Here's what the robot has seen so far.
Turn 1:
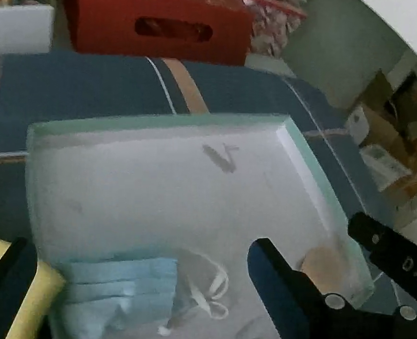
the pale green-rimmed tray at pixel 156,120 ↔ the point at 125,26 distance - 23.8 cm
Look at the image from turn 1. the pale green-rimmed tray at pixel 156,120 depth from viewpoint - 26.0 cm
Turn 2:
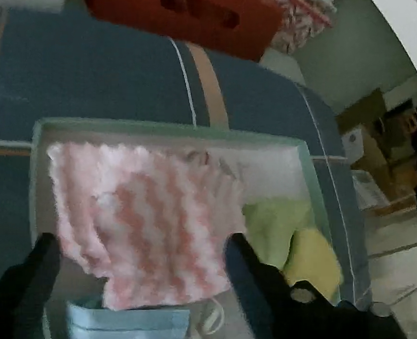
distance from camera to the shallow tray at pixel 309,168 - 34.1 cm
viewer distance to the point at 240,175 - 29.6 cm
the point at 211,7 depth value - 40.5 cm
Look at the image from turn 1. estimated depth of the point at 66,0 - 42.5 cm
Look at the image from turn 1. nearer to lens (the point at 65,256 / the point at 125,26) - The point at 65,256
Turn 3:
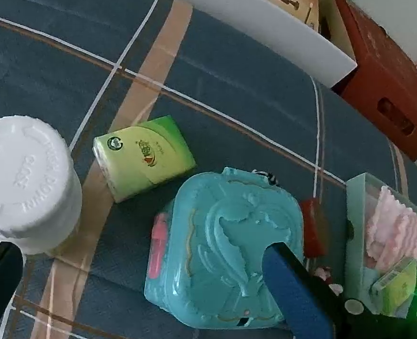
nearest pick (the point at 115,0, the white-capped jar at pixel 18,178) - The white-capped jar at pixel 18,178
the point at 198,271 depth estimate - 13.3 cm
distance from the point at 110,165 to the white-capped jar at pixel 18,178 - 9.7 cm
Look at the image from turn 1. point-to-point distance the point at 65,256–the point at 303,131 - 34.5 cm
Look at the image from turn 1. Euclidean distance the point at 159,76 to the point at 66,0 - 28.3 cm
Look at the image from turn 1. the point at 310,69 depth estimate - 118.8 cm
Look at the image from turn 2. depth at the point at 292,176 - 34.8 cm
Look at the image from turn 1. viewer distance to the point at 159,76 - 34.7 cm
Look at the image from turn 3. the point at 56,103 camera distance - 20.6 cm
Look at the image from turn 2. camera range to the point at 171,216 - 16.3 cm
